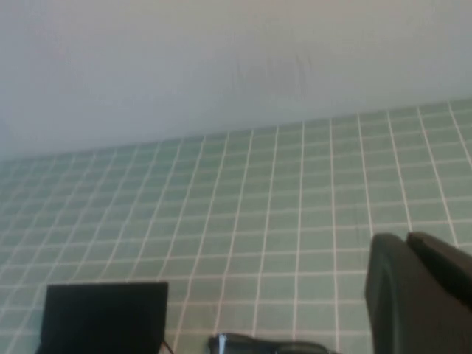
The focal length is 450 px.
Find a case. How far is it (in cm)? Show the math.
Pixel: (102, 313)
Endpoints: (42, 317), (166, 317)
Span in pixels = 166 − 42 = 124 px
Physical span ≈ 16.7 cm
Distance = focal length × physical span / span in pixels = 450 × 16.7 / 124 = 60.6 cm
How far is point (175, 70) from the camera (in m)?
0.838
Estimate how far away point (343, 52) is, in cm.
76.9
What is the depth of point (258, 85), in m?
0.834
